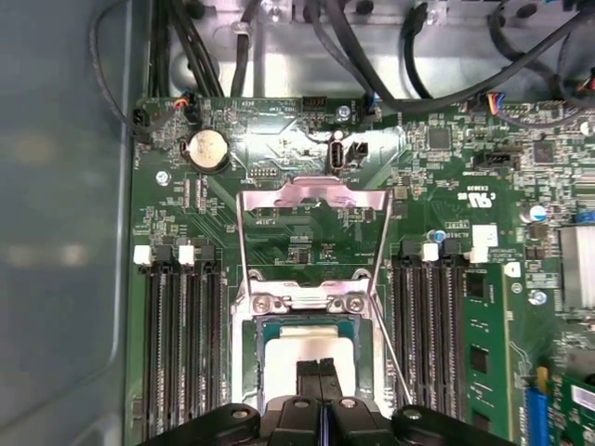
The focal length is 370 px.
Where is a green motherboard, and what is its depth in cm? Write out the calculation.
Pixel: (482, 190)
Edge pixels: (130, 271), (561, 271)
Apparent size = 561 - 130 = 431 px
Physical size: about 22.4 cm
Distance = focal length * physical size / apparent size = 370 * 22.4 / 431 = 19.2 cm
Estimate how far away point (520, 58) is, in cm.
18.7
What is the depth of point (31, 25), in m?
0.12
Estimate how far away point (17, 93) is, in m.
0.11
